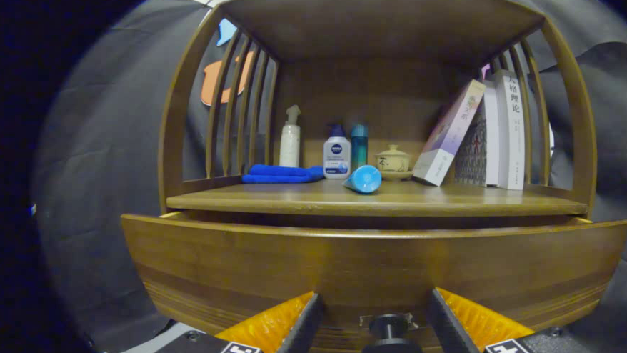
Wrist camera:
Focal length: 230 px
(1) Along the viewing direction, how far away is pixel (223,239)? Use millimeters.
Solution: 163 millimeters.
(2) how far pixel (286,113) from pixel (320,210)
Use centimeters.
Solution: 42.0 centimeters.
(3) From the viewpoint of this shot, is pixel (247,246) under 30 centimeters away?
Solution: Yes.
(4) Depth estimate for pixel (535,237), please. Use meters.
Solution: 0.100 meters.
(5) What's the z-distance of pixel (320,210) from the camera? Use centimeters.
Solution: 19.9 centimeters.
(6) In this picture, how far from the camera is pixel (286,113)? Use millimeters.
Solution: 554 millimeters.
